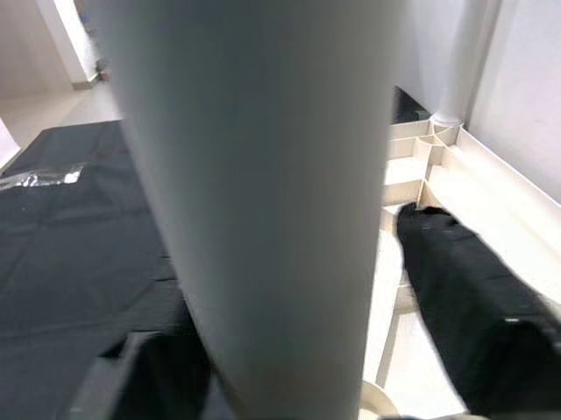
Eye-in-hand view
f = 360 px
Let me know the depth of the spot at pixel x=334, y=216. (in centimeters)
The estimated depth of the spot at pixel x=334, y=216 from the camera is 5.0 cm.
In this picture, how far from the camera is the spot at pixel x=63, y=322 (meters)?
The range from the camera to the spot at pixel x=63, y=322 is 0.416 m.
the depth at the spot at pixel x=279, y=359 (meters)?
The distance from the camera to the spot at pixel x=279, y=359 is 0.061 m.
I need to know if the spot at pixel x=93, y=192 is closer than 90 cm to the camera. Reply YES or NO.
YES
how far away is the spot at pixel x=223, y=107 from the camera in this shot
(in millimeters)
From the viewpoint of this photo, the spot at pixel x=223, y=107 is 41 mm away.
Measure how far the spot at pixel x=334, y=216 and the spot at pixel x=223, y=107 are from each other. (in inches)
The spot at pixel x=334, y=216 and the spot at pixel x=223, y=107 are 0.8 in apart.
